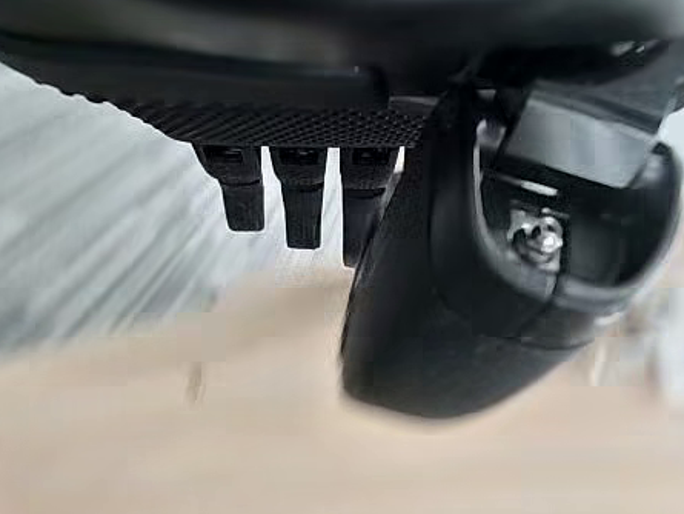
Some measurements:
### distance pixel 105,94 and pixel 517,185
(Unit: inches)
2.3 inches

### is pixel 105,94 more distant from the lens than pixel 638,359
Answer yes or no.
no

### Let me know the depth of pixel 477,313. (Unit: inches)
2.4 inches

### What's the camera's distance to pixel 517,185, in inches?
2.3 inches

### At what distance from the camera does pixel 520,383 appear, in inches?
2.7 inches

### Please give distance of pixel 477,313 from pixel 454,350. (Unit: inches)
0.3 inches

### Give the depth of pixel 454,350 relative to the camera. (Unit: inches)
2.6 inches

